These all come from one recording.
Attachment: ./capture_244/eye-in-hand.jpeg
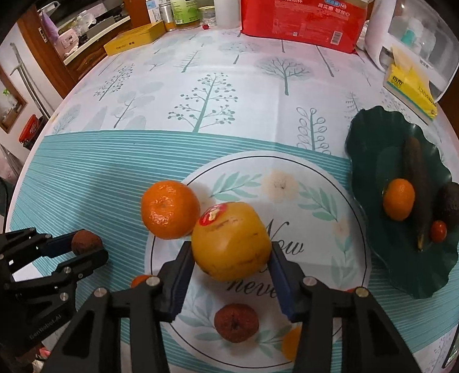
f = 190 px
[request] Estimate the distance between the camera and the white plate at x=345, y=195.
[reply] 6.0 in
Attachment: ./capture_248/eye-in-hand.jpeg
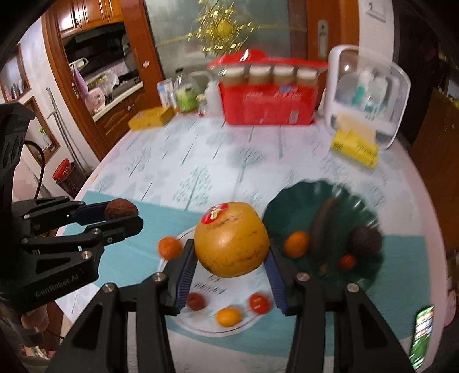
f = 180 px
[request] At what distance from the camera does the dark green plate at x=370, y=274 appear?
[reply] 7.7 in
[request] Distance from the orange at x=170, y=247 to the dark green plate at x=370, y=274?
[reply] 13.3 in
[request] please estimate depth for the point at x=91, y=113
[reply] 38.0 in
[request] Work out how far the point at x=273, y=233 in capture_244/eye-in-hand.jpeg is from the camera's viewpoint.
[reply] 5.6 in
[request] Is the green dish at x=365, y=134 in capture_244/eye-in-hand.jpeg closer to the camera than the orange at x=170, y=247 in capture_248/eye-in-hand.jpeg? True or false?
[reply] True
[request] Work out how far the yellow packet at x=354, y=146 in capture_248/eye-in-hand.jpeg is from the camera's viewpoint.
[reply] 13.3 in
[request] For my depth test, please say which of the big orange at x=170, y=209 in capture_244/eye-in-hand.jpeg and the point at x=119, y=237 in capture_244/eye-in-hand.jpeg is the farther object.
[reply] The point at x=119, y=237 in capture_244/eye-in-hand.jpeg
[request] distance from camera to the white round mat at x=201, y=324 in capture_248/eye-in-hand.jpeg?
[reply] 8.5 in
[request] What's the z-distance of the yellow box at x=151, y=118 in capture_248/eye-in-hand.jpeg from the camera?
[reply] 22.8 in
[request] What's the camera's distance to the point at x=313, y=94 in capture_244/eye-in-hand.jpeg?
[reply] 8.4 in
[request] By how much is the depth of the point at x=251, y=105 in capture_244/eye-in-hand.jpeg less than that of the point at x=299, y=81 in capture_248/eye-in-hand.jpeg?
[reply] 6.7 in
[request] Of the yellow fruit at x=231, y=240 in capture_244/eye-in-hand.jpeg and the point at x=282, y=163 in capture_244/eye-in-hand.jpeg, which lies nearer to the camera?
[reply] The yellow fruit at x=231, y=240 in capture_244/eye-in-hand.jpeg
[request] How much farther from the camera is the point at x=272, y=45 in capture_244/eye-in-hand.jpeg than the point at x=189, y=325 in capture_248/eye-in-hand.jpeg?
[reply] 3.0 in
